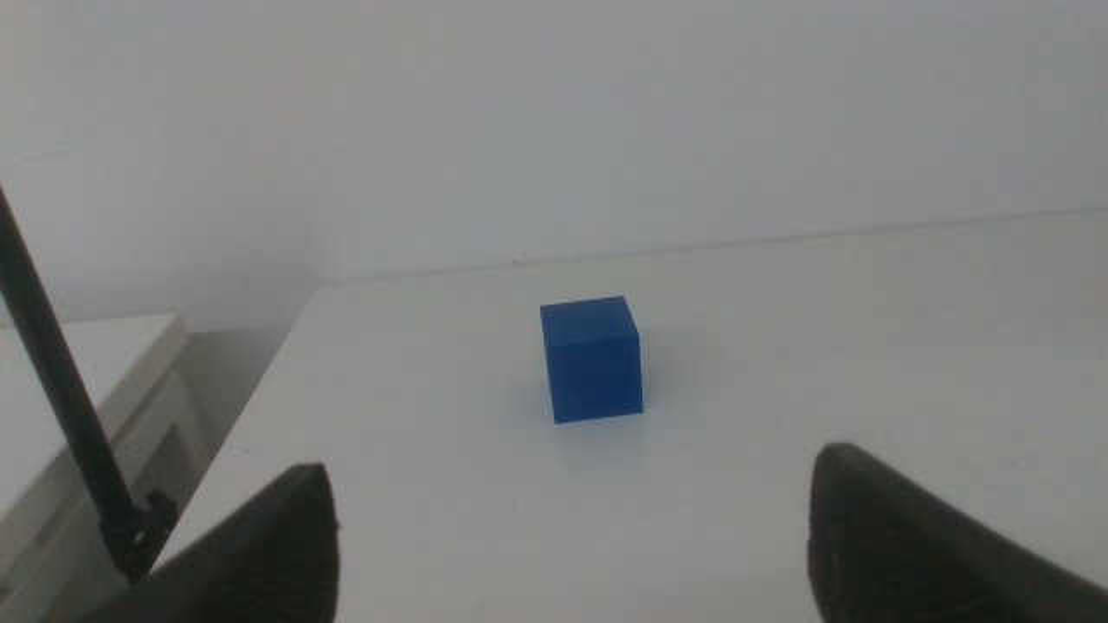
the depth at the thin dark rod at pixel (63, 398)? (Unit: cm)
~41.0 cm

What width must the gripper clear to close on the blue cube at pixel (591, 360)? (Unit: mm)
~49 mm

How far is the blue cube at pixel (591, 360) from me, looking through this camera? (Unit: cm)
~41.9 cm

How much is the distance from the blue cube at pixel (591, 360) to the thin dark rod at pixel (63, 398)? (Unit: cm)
~27.6 cm

